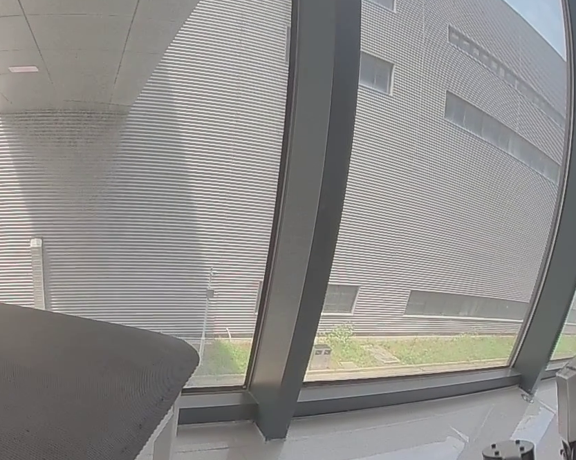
**How far off is pixel (x=444, y=301) from whoever took this picture?
A: 213.3 centimeters B: 129.6 centimeters**
B

**Does pixel (x=99, y=458) fall at a range of less than 40 centimeters from the camera?
A: Yes B: No**
A

**Would pixel (x=29, y=436) be more than 10 centimeters from the camera in this shot?
A: Yes B: No**
A

**Compare pixel (x=249, y=450) with pixel (x=245, y=351): which one is closer to the camera?
A: pixel (x=245, y=351) B: pixel (x=249, y=450)**
B

**Answer this for the image: pixel (x=304, y=452) closer to the camera than pixel (x=41, y=156)?
A: No B: Yes**
A

**Can you estimate how far pixel (x=41, y=156) is from pixel (x=245, y=351)?
A: 647.2 centimeters B: 71.0 centimeters C: 148.3 centimeters D: 309.8 centimeters**
B

